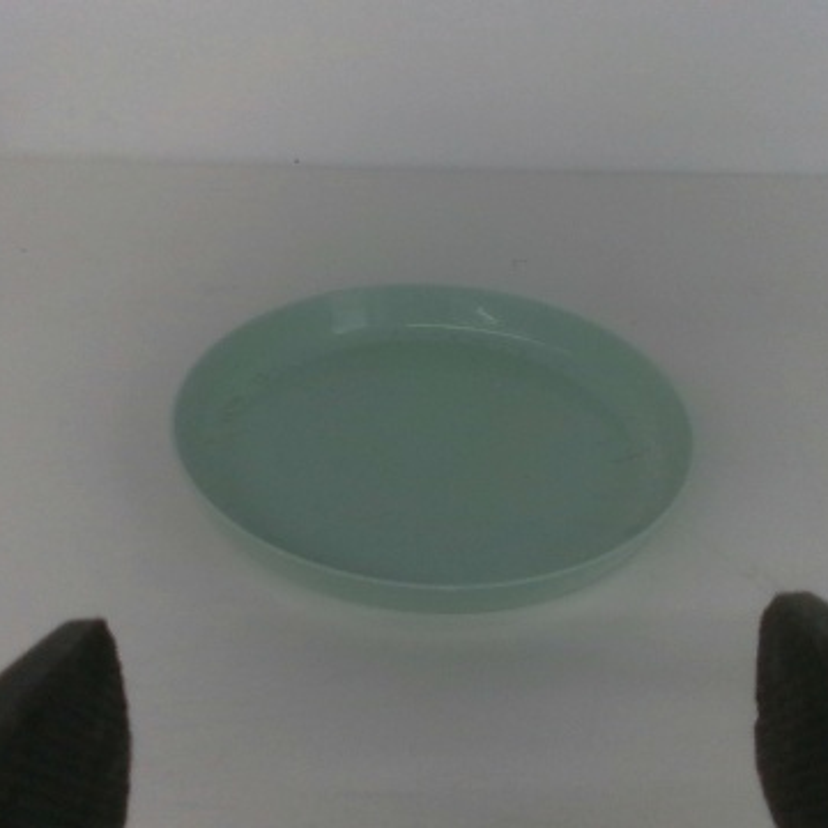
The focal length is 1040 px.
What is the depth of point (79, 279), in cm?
48.5
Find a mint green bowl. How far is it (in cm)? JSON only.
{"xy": [433, 445], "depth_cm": 38.0}
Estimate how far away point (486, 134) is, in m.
0.600
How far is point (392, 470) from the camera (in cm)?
36.5
